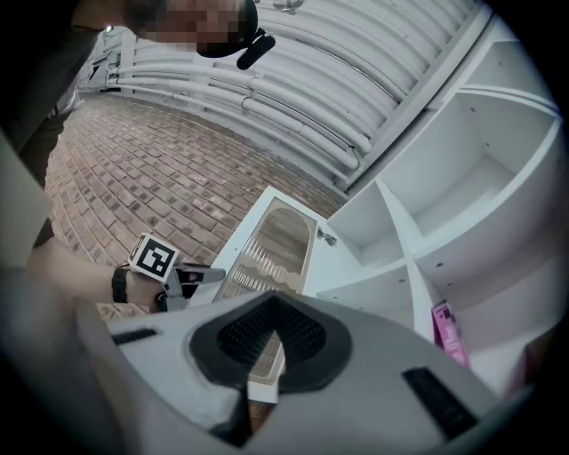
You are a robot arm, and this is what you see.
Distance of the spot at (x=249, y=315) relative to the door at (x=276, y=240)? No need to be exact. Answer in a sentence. Between the door at (x=276, y=240) and the spot at (x=249, y=315), the distance is 34 centimeters.
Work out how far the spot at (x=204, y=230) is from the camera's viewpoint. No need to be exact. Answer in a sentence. The image puts the spot at (x=204, y=230) at a depth of 47 centimeters.
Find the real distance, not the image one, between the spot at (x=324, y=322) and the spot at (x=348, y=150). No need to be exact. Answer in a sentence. A straight line from the spot at (x=324, y=322) to the spot at (x=348, y=150) would be 139 centimeters long.
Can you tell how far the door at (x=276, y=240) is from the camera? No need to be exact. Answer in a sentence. Measured from the camera, the door at (x=276, y=240) is 42 centimeters away.
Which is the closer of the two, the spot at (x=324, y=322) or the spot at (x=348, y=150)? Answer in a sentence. Of the two, the spot at (x=324, y=322) and the spot at (x=348, y=150), the one nearest the camera is the spot at (x=324, y=322).
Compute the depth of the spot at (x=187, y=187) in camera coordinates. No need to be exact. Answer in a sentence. The image puts the spot at (x=187, y=187) at a depth of 53 centimeters.
